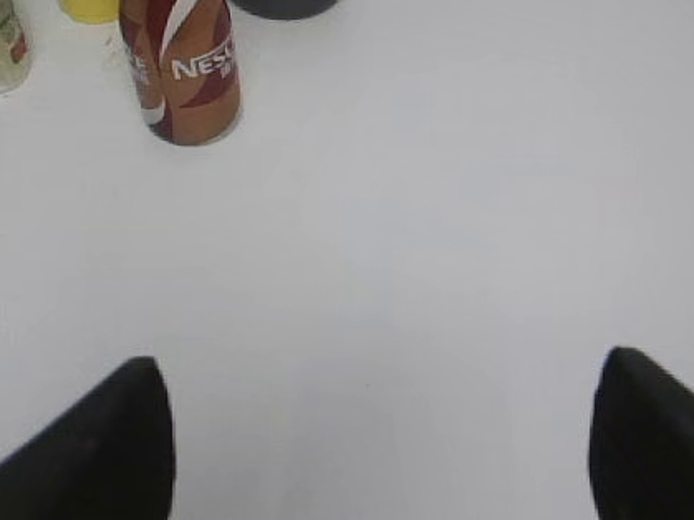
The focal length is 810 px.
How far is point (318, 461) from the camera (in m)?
0.354
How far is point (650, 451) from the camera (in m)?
0.100
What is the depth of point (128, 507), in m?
0.101
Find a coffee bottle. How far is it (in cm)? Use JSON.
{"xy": [173, 5], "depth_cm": 39.6}
